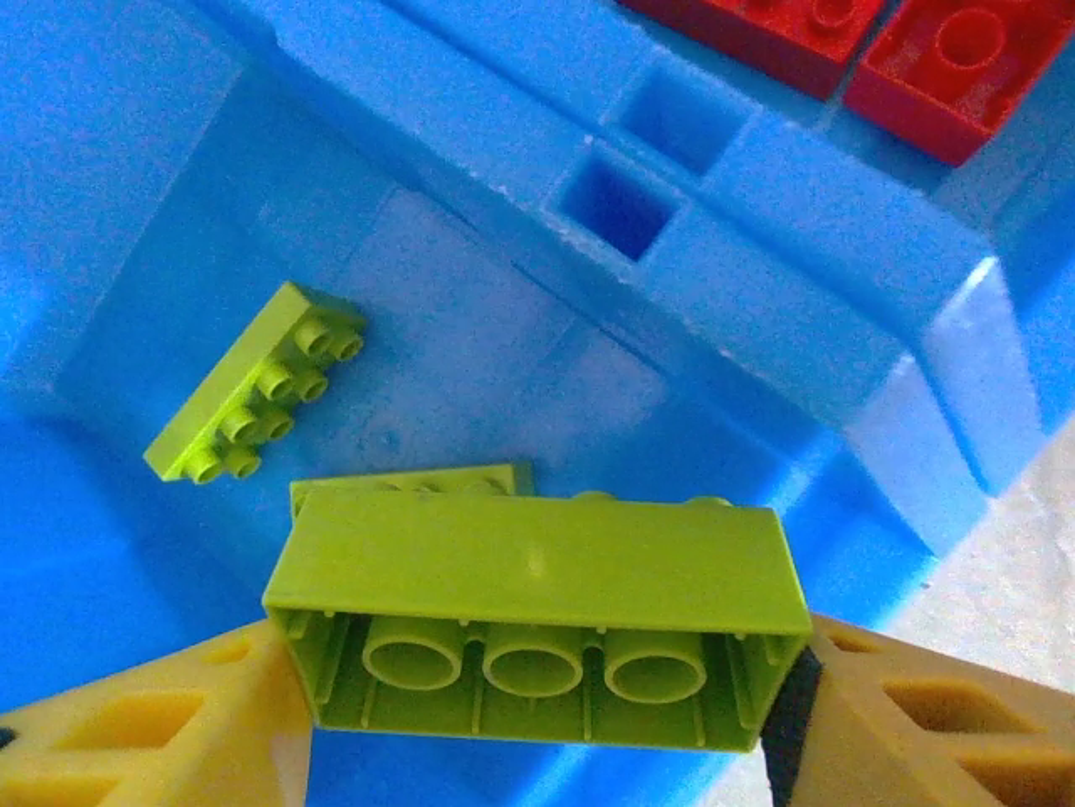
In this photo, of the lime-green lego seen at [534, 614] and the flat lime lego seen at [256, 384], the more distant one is the flat lime lego.
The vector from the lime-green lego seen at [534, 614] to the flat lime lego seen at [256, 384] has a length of 5 inches.
